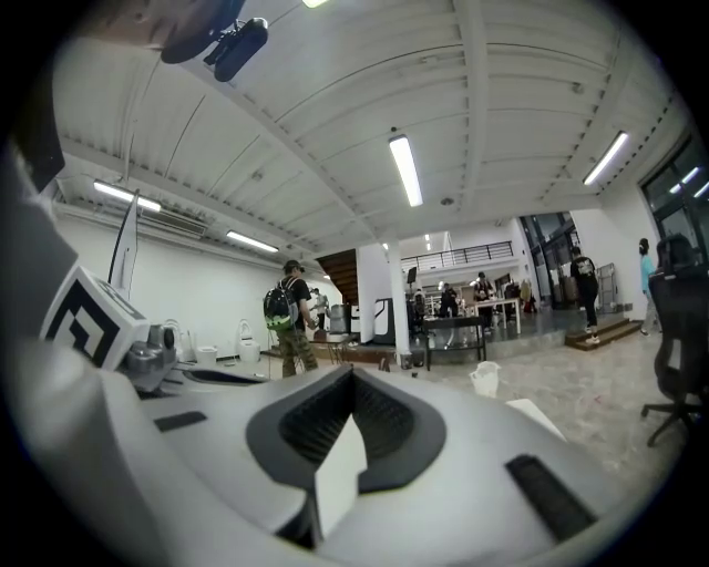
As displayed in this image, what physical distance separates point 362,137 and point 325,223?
1.94 metres

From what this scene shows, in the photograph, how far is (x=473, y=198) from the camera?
2.45 m

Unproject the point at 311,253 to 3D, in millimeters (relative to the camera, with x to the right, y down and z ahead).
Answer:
(-1113, -763, 4328)

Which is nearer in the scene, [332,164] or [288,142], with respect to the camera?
[288,142]

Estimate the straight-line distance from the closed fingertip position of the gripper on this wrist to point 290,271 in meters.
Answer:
2.00

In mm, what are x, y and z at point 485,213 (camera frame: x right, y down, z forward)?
(2602, -1348, 2628)

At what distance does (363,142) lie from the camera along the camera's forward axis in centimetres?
155.0

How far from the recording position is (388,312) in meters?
3.67

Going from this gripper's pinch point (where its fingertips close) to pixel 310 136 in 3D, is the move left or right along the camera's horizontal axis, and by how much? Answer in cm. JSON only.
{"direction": "left", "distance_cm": 45.4}

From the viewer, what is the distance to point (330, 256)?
484.0 cm

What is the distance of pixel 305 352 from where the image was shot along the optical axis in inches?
67.31

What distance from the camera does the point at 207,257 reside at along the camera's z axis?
320.5 centimetres

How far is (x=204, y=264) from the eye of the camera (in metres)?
3.12

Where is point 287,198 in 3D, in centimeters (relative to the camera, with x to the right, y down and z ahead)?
(-107.3, -134.7, 243.6)

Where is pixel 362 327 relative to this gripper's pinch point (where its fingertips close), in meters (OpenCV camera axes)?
(0.216, 0.976, 3.548)

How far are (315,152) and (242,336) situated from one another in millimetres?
4071

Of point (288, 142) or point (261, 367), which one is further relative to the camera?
point (261, 367)

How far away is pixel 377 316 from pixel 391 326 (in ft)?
1.38

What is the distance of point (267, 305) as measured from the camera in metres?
1.58

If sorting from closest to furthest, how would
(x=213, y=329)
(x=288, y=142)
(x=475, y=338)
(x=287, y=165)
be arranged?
(x=288, y=142) → (x=287, y=165) → (x=475, y=338) → (x=213, y=329)

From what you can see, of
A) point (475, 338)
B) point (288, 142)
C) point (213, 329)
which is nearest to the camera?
point (288, 142)

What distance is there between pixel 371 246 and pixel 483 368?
434.2 cm

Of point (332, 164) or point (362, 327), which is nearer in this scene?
point (332, 164)

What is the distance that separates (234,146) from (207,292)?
3.26 m

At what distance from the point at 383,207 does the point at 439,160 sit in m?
1.27

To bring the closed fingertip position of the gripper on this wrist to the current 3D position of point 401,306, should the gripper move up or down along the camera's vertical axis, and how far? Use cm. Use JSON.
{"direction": "down", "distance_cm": 42.5}

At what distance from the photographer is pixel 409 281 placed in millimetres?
3913
